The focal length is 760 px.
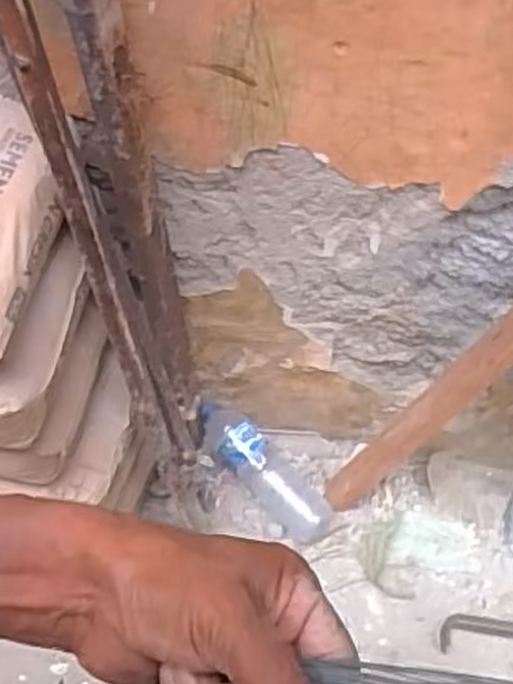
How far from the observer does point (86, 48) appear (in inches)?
30.78

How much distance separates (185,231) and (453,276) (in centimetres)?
40.1

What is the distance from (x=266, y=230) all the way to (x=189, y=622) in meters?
0.828

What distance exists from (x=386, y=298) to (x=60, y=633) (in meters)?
0.886

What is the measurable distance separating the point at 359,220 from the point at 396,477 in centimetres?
62.5

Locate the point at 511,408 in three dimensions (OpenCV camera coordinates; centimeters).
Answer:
(42.8, 10.2, 131.4)

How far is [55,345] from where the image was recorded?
936 millimetres

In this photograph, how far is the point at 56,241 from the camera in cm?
95.4

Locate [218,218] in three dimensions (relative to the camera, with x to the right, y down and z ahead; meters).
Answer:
(-0.057, -0.187, 1.101)

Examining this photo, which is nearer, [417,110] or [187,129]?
[417,110]

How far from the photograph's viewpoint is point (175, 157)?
1014 mm

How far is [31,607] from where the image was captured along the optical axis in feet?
1.158

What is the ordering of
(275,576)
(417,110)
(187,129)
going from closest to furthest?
(275,576), (417,110), (187,129)

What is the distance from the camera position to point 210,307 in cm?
128.1

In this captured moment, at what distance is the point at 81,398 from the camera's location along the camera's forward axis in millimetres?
1091

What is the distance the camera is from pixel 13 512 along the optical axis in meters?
0.366

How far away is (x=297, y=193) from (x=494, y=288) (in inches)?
12.75

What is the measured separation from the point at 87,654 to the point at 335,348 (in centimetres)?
98.5

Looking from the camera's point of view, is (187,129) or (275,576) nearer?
(275,576)

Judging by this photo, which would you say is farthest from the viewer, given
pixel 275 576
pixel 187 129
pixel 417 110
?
pixel 187 129

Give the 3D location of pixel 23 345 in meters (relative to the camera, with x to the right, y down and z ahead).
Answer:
(-0.280, -0.002, 0.915)

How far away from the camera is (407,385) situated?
1343 mm
